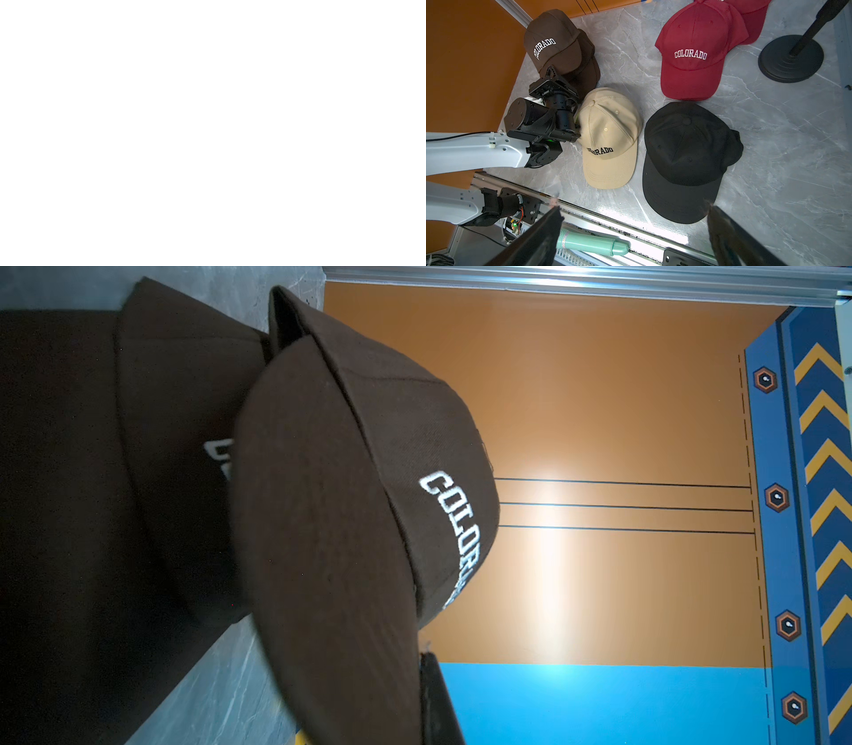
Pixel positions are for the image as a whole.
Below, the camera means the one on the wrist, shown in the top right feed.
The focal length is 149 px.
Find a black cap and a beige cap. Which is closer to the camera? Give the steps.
Black cap: pixel (686, 156), depth ≈ 27.5 cm
Beige cap: pixel (610, 129), depth ≈ 36.7 cm
Depths: 27.5 < 36.7
Answer: black cap
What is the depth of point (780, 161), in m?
0.318
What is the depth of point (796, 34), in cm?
36.8
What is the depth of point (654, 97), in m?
0.454
